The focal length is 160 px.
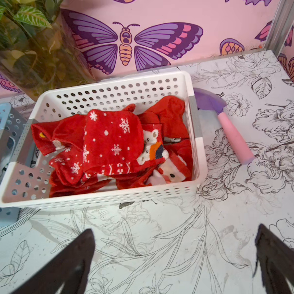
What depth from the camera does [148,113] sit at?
320 millimetres

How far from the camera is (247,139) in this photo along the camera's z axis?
294 mm

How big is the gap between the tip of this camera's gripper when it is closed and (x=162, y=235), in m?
0.187

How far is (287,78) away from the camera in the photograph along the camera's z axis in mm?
332

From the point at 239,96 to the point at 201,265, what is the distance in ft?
1.038

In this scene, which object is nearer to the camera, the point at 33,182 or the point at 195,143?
the point at 195,143

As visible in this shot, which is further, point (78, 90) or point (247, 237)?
point (78, 90)

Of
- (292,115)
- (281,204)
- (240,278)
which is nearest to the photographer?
(240,278)

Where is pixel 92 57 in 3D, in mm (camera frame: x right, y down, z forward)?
(-143, -225, 471)

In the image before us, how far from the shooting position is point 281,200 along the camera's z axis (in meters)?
0.235

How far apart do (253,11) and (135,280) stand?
568 millimetres

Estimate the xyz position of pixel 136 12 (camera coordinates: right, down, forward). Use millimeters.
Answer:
(-21, -287, 380)

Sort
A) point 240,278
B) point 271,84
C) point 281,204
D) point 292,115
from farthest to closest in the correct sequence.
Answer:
point 271,84 > point 292,115 > point 281,204 > point 240,278

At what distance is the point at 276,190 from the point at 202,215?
0.426ft

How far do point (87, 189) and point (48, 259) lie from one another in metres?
0.111

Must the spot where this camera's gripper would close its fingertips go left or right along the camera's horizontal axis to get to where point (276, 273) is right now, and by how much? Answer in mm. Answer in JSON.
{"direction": "right", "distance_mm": 47}

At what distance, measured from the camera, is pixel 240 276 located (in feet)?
0.694

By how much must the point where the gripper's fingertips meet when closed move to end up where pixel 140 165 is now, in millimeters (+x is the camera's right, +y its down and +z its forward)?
(-26, -20, 183)

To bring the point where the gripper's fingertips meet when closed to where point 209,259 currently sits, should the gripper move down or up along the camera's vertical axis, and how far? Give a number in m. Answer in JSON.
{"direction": "down", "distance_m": 0.104}

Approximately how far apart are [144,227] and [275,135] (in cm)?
28.8

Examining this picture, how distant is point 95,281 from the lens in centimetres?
26.2

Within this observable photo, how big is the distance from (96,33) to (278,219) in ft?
1.712

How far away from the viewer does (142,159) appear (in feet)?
0.913

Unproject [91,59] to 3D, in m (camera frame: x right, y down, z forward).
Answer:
(-0.146, -0.222, 0.474)

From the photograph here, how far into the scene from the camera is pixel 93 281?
0.263 metres

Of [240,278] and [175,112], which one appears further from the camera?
[175,112]

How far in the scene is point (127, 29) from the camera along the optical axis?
41.1 centimetres
